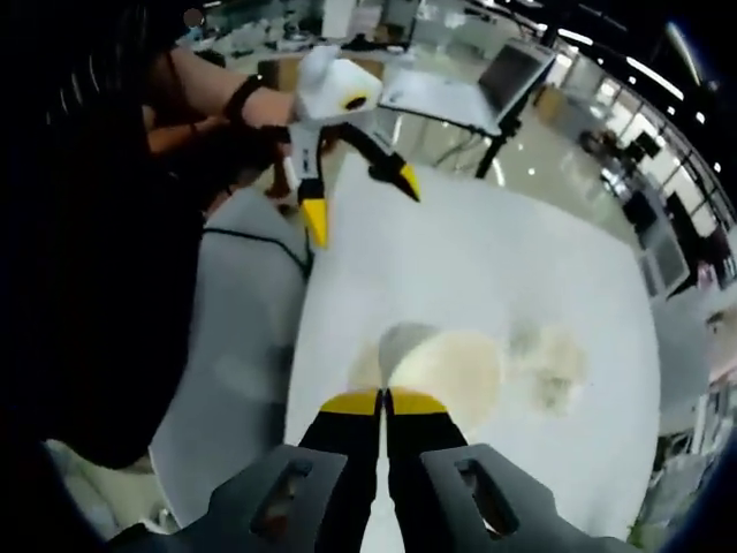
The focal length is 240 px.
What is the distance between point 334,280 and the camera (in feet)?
1.225

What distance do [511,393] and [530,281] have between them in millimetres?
230

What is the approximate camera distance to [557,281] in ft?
1.478

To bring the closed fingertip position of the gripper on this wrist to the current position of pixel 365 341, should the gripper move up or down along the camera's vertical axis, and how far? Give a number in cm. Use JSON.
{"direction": "down", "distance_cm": 3.1}

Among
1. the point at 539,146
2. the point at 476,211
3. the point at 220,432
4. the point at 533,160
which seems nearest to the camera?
the point at 220,432

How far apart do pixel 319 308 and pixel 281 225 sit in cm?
13.2

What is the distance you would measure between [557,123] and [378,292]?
4.952m

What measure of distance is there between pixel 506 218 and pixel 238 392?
0.608m

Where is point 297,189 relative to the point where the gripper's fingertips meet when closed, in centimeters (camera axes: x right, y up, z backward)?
(-8.9, 14.0, -8.0)

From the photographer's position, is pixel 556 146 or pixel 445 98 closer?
pixel 445 98

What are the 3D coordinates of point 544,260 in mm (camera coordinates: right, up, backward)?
(373, 44, -469)

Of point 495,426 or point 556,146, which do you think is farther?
point 556,146

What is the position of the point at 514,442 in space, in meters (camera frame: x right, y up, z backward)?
(0.219, -0.267, -0.291)

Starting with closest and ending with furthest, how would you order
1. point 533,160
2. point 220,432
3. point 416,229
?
point 220,432, point 416,229, point 533,160

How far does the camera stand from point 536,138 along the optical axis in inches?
107.18

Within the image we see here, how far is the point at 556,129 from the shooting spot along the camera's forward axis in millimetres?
2946

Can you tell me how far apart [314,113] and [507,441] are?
50.4 centimetres

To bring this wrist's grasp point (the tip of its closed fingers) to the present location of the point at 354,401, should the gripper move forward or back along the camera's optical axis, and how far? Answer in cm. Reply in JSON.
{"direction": "back", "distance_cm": 3.2}

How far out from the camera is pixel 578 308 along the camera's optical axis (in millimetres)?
430

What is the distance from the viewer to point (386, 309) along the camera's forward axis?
1.200 ft

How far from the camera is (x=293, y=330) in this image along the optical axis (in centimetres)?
35.0

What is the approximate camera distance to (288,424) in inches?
10.60

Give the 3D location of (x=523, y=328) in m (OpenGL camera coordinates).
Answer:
(0.259, -0.088, -0.385)

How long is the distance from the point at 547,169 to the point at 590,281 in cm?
282.8

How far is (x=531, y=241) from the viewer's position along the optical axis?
1.599ft

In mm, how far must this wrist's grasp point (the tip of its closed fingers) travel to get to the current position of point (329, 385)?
212
